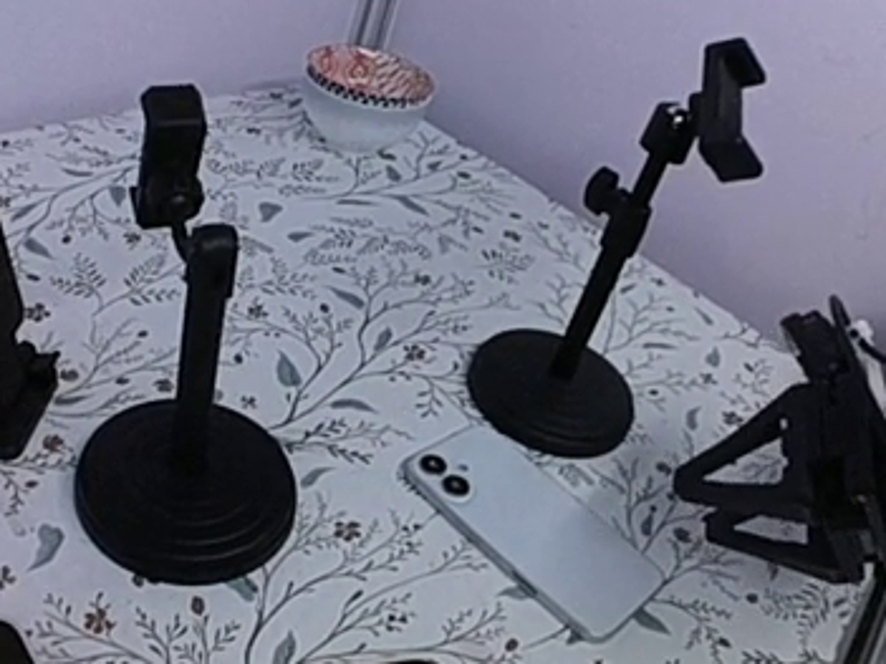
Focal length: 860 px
Which way the white phone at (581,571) moves to reach the tall phone stand at (183,483), left or right in the image: left.
The horizontal direction the small patterned bowl at (357,104) must move in the image to reach the white phone is right.
depth from camera, the small patterned bowl at (357,104) vs the white phone: farther
The vertical direction in the picture that takes the small patterned bowl at (357,104) to the tall phone stand at (183,483) is down.
Pushing the tall phone stand at (183,483) to the small patterned bowl at (357,104) moves it, in depth from the camera, farther
